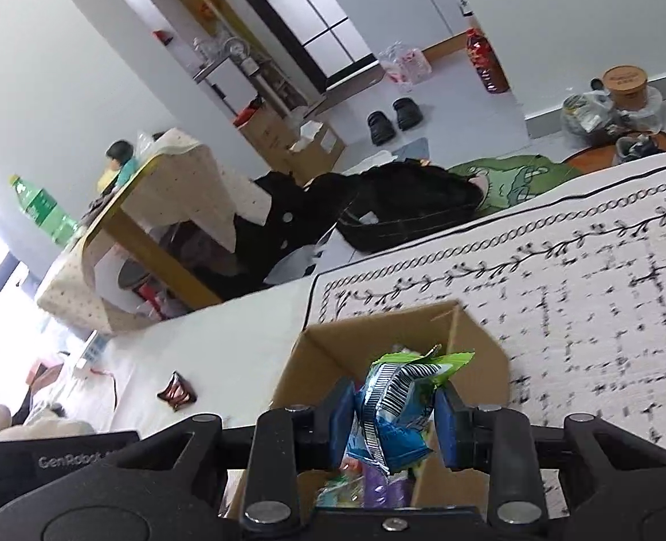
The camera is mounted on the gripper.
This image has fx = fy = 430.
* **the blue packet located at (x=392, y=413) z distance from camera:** 0.13 m.
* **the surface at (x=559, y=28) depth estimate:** 0.95 m.
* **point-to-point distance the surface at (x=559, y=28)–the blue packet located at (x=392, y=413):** 1.27 m.
